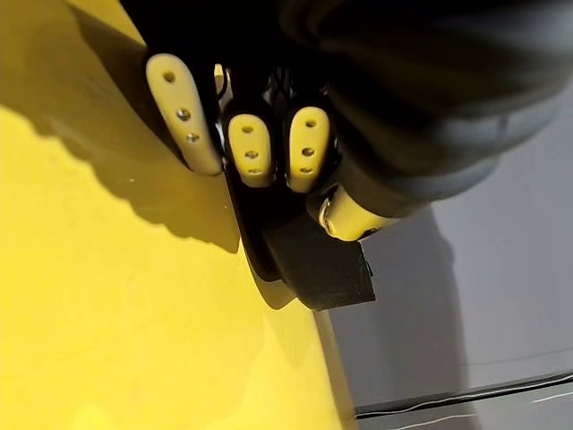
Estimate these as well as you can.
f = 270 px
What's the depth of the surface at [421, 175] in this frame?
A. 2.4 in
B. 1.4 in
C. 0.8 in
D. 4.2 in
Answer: A
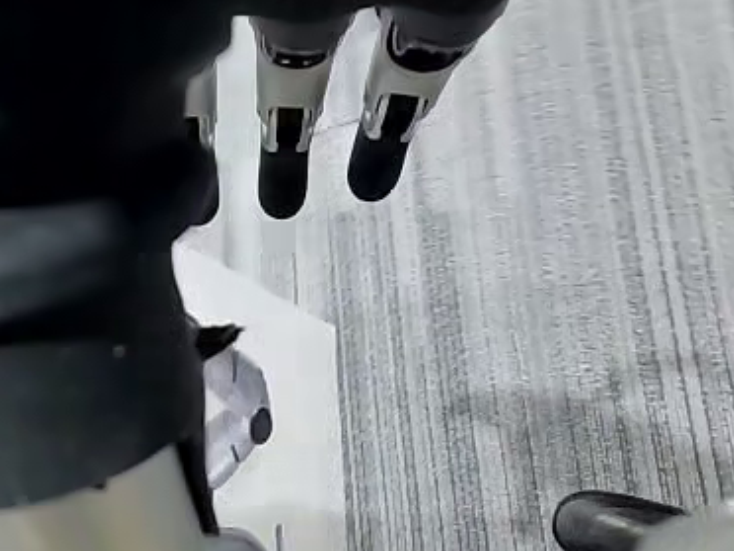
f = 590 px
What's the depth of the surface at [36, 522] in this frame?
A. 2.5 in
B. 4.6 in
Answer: A
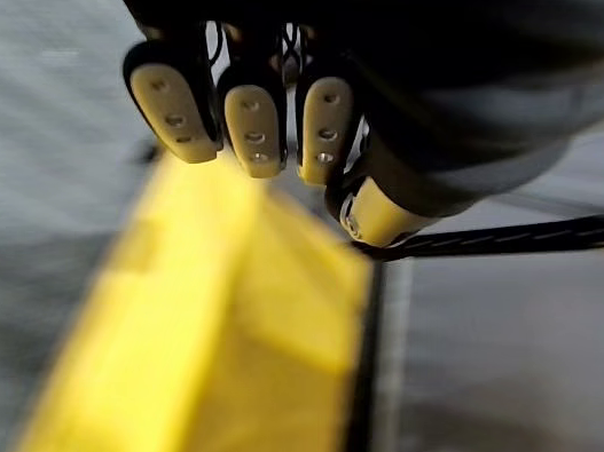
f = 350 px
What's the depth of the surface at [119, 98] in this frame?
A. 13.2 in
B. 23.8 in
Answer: B
